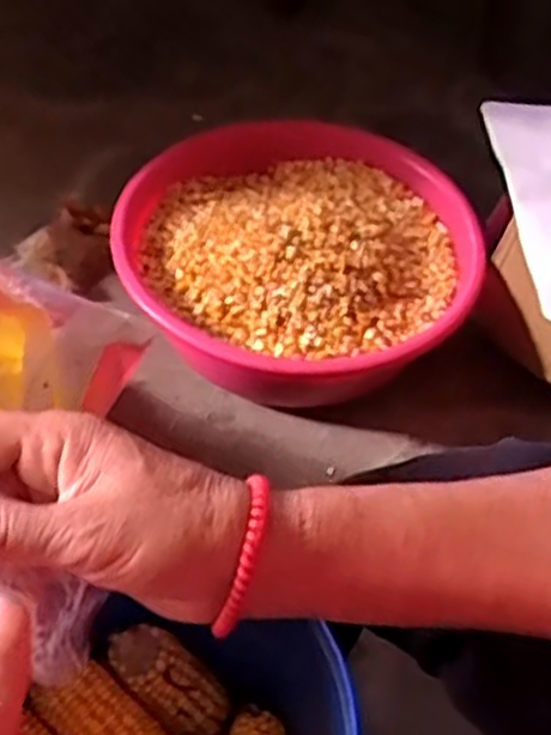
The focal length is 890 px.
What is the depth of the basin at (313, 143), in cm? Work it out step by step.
Endpoints: (112, 262), (487, 262)
True size ≈ 39.6 cm
Size in pixels = 487 - 112 = 375 px
Distance = focal length · true size / size in pixels = 890 · 39.6 / 375 = 94.0 cm
